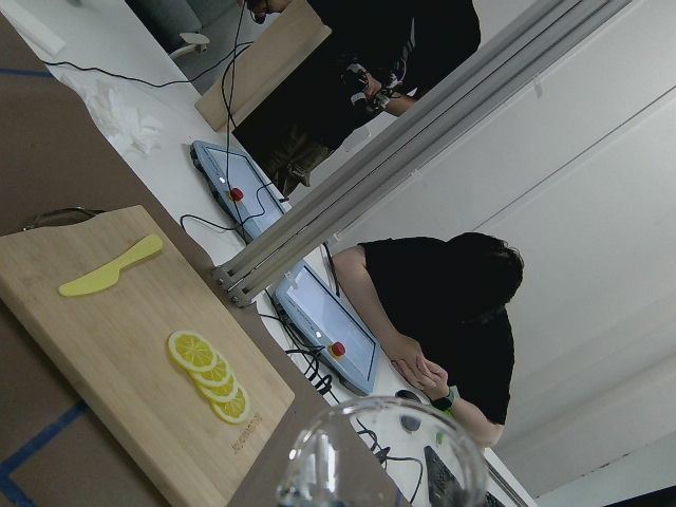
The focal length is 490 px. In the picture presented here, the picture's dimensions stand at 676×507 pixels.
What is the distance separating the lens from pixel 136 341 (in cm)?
49.9

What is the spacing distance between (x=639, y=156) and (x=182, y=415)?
2429 millimetres

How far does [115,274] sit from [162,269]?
75 mm

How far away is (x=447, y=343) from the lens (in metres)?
1.309

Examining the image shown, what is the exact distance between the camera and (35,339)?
0.430 meters

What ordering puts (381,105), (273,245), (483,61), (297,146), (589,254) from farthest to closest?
(589,254) → (297,146) → (381,105) → (273,245) → (483,61)

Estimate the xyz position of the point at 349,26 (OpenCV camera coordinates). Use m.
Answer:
(0.023, -0.535, 1.160)

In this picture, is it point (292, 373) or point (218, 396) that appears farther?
point (292, 373)

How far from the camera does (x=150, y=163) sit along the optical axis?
0.957 meters

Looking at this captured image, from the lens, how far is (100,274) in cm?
51.2

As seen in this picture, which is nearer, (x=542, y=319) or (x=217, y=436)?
(x=217, y=436)

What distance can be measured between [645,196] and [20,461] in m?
2.601

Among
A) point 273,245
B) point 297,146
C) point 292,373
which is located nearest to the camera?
point 273,245

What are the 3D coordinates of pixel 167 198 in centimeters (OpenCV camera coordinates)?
(-32.7, -10.2, 92.8)

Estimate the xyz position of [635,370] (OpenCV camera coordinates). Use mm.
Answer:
(1343, 538, 2210)

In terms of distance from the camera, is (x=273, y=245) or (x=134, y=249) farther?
(x=273, y=245)

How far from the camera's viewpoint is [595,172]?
7.592ft

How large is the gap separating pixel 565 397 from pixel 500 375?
3.996 ft

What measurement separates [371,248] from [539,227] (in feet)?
4.706

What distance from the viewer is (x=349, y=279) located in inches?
50.44

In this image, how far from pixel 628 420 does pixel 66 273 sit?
7.671ft

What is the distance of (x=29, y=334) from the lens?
0.431 meters

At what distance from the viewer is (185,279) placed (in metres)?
0.622
